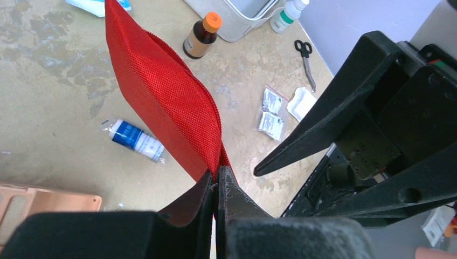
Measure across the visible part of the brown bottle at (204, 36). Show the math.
Physical size ≈ 4.1 cm
Edge pixels: (192, 29), (213, 41)
Size in the image = √((213 - 192)² + (41 - 29)²) = 24 px
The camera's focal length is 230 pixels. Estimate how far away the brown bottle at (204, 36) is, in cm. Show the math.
Distance from the camera = focal length × physical size / size in the image = 230 × 4.1 / 24 = 39.3 cm
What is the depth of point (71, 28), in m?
0.360
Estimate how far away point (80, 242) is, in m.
0.032
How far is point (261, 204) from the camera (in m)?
0.468
